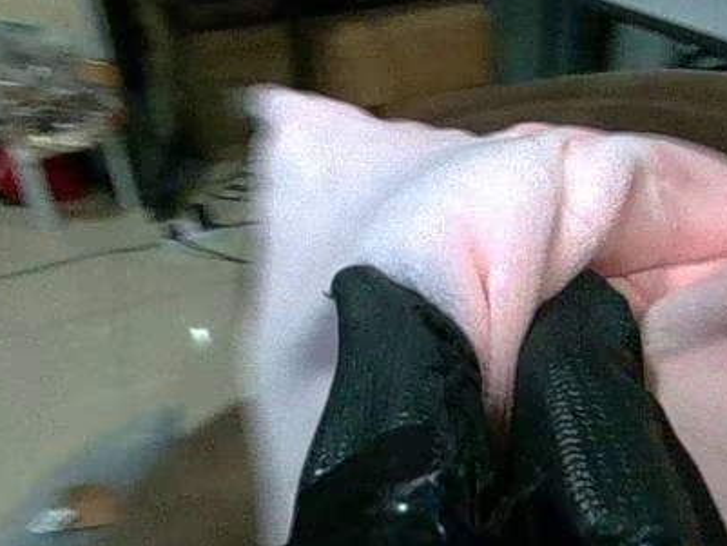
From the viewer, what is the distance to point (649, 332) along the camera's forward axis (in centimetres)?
9.5

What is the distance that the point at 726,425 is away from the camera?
8.1 centimetres

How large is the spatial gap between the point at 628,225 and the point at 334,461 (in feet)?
0.18

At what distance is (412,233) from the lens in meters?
0.08

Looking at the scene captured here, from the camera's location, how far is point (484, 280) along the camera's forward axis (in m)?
0.08

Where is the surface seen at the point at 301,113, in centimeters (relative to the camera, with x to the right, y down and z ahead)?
(-1.5, -4.0, 18.5)

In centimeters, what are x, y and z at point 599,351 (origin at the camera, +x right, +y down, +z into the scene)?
(2.2, 0.7, 6.9)

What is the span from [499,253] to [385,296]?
1.4cm

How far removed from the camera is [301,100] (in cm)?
18.9

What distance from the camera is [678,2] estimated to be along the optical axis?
86.1 centimetres

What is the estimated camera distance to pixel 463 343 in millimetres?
70

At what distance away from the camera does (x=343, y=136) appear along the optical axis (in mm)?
170

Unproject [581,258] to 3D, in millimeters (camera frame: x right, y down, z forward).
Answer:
(25, -2, 83)

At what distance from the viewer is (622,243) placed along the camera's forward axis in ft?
0.31

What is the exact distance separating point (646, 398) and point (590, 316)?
1.1 centimetres

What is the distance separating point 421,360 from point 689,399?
3.9cm

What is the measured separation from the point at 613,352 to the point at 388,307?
2.2 cm

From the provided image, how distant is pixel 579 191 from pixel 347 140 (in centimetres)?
8.7
